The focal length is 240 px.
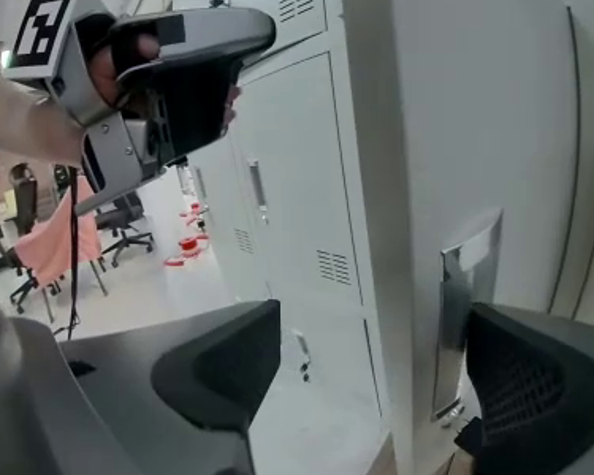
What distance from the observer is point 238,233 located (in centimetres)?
64.1

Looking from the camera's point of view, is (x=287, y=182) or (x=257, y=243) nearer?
(x=287, y=182)

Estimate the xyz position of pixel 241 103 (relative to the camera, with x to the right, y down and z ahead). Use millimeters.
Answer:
(-121, -253, 435)

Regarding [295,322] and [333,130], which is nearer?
[333,130]

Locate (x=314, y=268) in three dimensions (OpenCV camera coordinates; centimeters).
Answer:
(3.2, 6.0, 47.4)

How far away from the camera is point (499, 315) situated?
61 mm

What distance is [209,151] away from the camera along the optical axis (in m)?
0.592

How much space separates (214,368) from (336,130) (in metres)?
0.313

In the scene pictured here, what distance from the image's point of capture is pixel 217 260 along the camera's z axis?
83.1 cm

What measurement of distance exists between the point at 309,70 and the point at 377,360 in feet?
1.798

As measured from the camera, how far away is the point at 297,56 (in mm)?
301

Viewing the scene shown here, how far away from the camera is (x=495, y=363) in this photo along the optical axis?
2.35 inches

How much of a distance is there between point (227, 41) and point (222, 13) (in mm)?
19

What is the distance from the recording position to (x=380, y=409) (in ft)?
1.847

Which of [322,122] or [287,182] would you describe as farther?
[287,182]

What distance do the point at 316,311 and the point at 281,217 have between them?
8.67 inches

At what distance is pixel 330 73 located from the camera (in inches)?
10.87

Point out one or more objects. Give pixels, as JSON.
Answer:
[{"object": "recessed handle", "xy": [455, 300]}]
